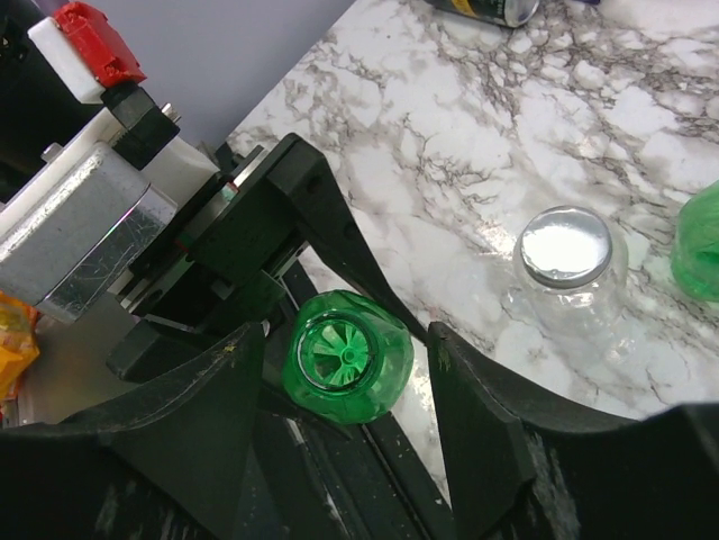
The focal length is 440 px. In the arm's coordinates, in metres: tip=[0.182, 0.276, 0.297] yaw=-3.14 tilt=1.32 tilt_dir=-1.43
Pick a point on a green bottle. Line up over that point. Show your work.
Green bottle: pixel (348, 366)
Spot straight below the gripper: (382, 349)
Gap right in the image ≈ -0.015 m
Gap up in the image ≈ -0.005 m
Image right, in the arm's axes = (cos(yaw), sin(yaw)) = (cos(-3.14), sin(-3.14)) = (-1.000, -0.002)
Image up, in the arm's axes = (-sin(yaw), cos(yaw)) = (0.002, -1.000)
Move = gap right · image right + gap up · image up = -0.015 · (-1.000, -0.002) + (-0.005) · (0.002, -1.000) = (0.015, 0.005) m
Target = tip + move = (0.182, 0.276) + (0.015, 0.005) = (0.197, 0.281) m
Length of the move = √(0.015² + 0.005²) = 0.016 m
Lined up already (within 0.02 m)? 0.016 < 0.02, so yes
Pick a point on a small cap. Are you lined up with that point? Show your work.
Small cap: pixel (565, 244)
Spot straight below the gripper: (382, 349)
Gap right in the image ≈ 0.070 m
Gap up in the image ≈ 0.083 m
Image right, in the arm's axes = (cos(yaw), sin(yaw)) = (cos(-3.14), sin(-3.14)) = (-1.000, -0.002)
Image up, in the arm's axes = (-sin(yaw), cos(yaw)) = (0.002, -1.000)
Move = gap right · image right + gap up · image up = 0.070 · (-1.000, -0.002) + 0.083 · (0.002, -1.000) = (-0.070, -0.083) m
Target = tip + move = (0.182, 0.276) + (-0.070, -0.083) = (0.112, 0.193) m
Length of the move = √((-0.070)² + (-0.083)²) = 0.109 m
Lined up (within 0.02 m)? 0.109 ≥ 0.02, so no
